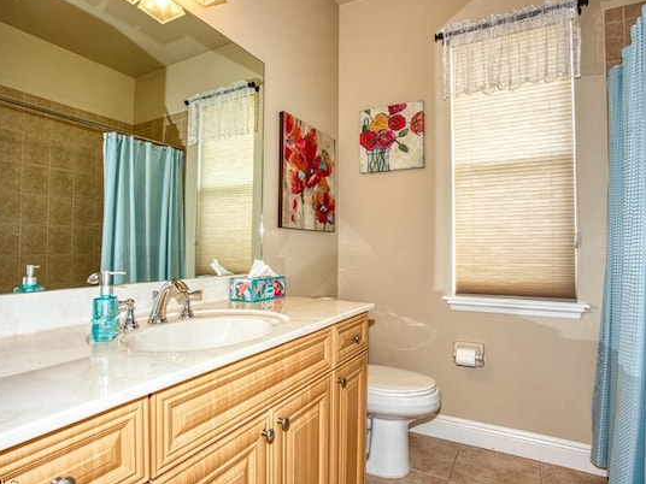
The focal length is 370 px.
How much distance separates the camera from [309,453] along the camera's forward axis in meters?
1.16

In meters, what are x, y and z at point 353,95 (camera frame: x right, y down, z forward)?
(0.21, -0.99, 2.51)

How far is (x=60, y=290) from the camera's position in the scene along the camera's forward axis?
3.41ft

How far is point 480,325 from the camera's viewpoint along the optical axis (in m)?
2.14

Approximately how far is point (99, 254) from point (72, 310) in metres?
0.18

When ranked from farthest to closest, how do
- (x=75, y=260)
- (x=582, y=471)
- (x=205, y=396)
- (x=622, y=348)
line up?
(x=582, y=471) > (x=622, y=348) > (x=75, y=260) > (x=205, y=396)

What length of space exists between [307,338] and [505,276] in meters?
1.41

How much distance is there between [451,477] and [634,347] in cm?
109

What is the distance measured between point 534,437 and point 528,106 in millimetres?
1789

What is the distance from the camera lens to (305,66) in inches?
86.3

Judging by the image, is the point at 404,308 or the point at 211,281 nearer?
the point at 211,281

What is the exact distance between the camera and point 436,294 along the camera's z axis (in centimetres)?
225

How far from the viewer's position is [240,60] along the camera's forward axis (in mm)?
1687

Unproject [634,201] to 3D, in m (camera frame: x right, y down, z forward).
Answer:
(1.09, -0.14, 1.32)

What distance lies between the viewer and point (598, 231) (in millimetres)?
1878

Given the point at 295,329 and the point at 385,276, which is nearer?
the point at 295,329

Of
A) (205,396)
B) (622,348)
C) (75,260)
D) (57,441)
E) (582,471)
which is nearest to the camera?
(57,441)

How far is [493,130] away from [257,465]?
2021mm

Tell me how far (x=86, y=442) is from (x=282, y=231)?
147 centimetres

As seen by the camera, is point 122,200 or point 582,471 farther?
point 582,471

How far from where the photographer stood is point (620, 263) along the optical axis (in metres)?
1.50

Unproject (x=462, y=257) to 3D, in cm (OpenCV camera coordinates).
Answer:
(81, 9, 218)

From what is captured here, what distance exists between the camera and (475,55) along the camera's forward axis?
2.13 meters
